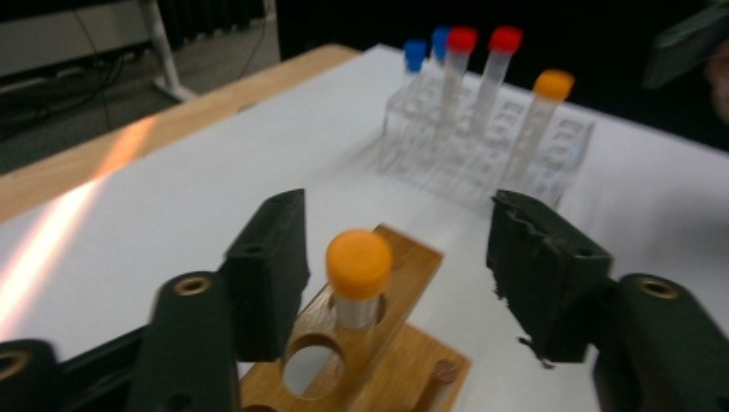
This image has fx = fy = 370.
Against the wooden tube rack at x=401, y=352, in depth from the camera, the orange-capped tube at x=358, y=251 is closer.
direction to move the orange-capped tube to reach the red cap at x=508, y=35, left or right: right
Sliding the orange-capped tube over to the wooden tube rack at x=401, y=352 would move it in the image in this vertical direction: down.
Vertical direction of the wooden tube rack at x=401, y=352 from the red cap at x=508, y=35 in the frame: down
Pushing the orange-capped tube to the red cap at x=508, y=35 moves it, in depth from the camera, farther
